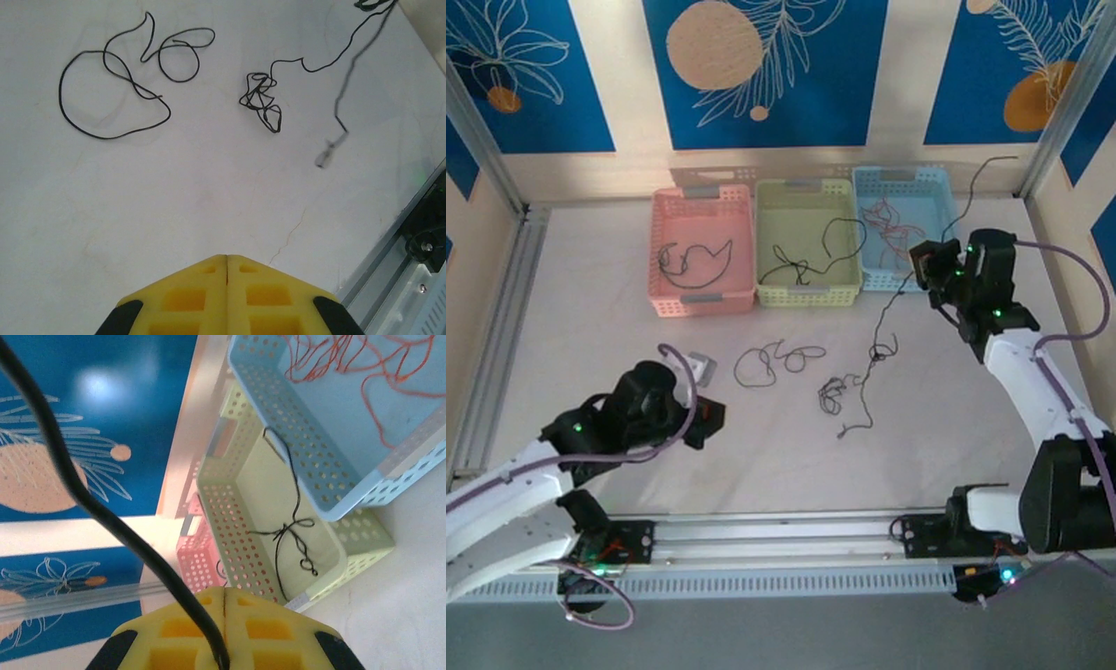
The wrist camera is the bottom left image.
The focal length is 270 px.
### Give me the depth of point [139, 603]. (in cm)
90.6 centimetres

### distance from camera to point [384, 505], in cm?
27.1 centimetres

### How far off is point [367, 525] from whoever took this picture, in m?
0.258 metres

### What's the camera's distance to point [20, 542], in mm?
585 millimetres

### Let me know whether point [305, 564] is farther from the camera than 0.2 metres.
Yes

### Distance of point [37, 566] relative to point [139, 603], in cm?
34.6 centimetres

